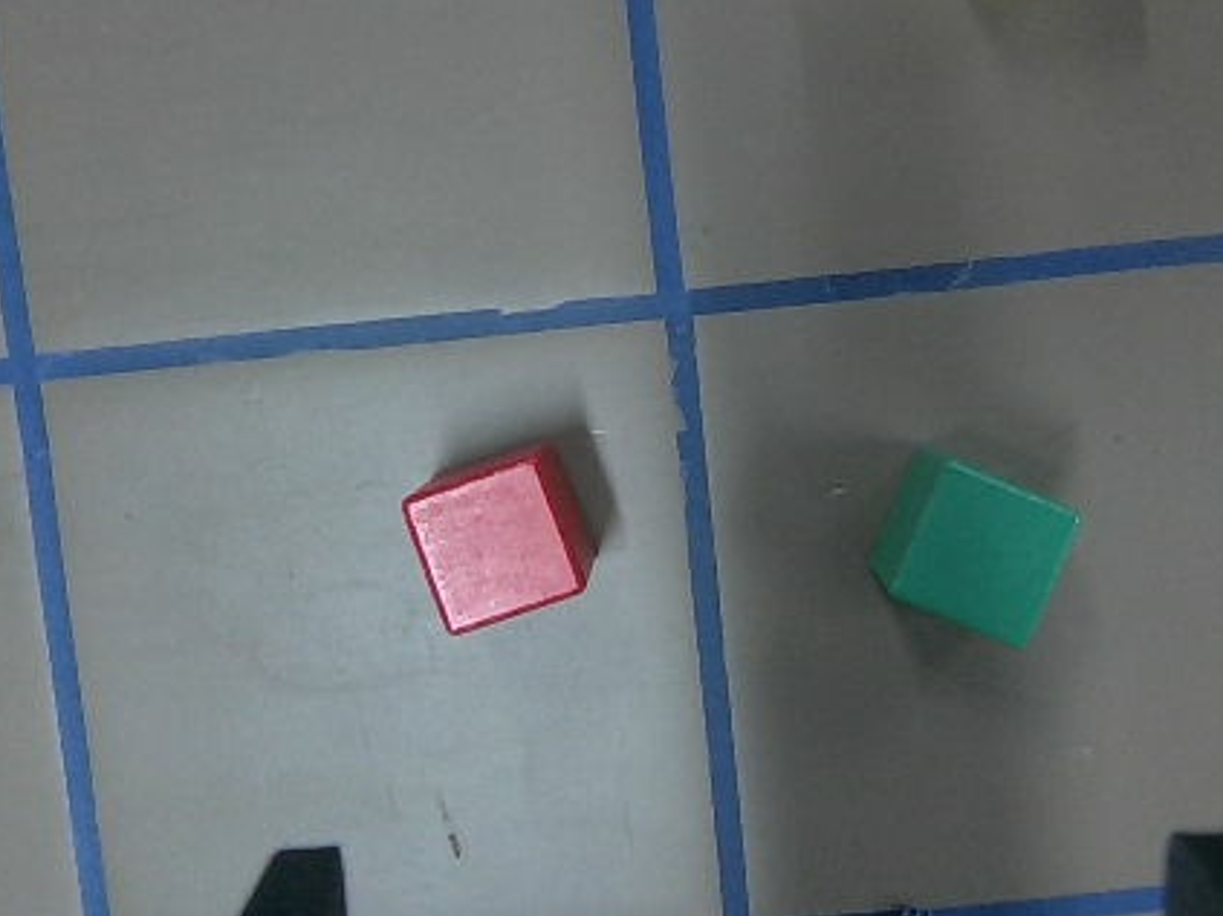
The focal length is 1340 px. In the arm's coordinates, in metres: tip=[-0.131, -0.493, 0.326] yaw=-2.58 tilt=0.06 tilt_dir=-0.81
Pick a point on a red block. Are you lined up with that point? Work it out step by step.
Red block: pixel (501, 536)
Spot straight below the gripper: (694, 500)
Error right in the image ≈ -0.065 m
Error up in the image ≈ -0.003 m
Image right, in the arm's axes = (cos(yaw), sin(yaw)) = (cos(-2.58), sin(-2.58)) = (-0.846, -0.533)
Image up, in the arm's axes = (-sin(yaw), cos(yaw)) = (0.533, -0.846)
Move = error right · image right + error up · image up = -0.065 · (-0.846, -0.533) + (-0.003) · (0.533, -0.846) = (0.053, 0.037) m
Target = tip + move = (-0.131, -0.493) + (0.053, 0.037) = (-0.078, -0.456) m
Length of the move = √(0.053² + 0.037²) = 0.065 m
Lined up (within 0.02 m)? 0.065 ≥ 0.02, so no
